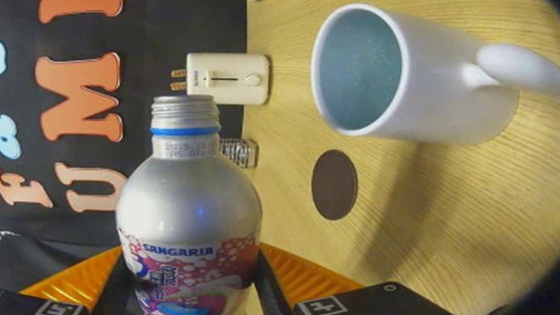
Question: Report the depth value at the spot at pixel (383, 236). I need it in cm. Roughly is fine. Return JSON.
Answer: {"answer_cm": 18}

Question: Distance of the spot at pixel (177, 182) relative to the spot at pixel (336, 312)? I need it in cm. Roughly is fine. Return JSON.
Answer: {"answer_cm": 7}

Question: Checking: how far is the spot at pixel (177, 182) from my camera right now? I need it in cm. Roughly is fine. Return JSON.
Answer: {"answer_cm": 9}

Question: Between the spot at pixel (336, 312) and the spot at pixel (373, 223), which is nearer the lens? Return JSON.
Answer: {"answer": "spot at pixel (336, 312)"}

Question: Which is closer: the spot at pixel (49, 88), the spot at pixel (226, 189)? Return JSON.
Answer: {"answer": "spot at pixel (226, 189)"}

